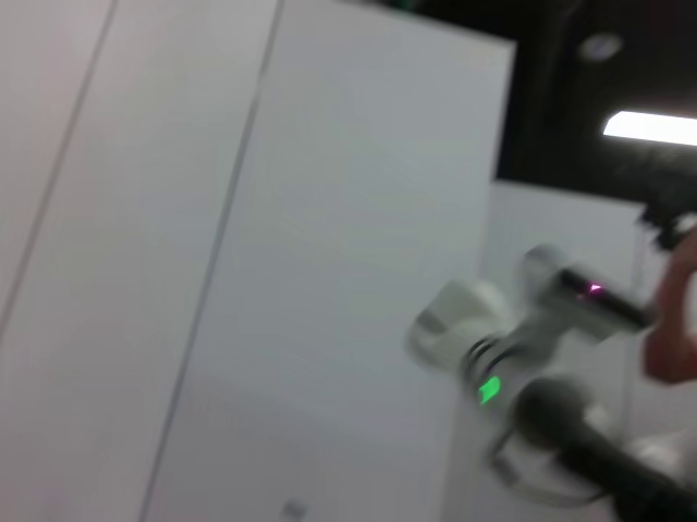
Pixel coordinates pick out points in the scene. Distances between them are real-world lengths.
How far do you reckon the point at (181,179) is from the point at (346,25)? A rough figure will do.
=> 45 cm
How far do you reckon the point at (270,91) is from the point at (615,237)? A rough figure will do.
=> 85 cm
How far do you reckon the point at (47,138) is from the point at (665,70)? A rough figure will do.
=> 371 cm
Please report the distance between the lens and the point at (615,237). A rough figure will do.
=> 145 cm
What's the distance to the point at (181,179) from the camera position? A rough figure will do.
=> 81 cm
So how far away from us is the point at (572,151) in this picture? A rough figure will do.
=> 403 cm
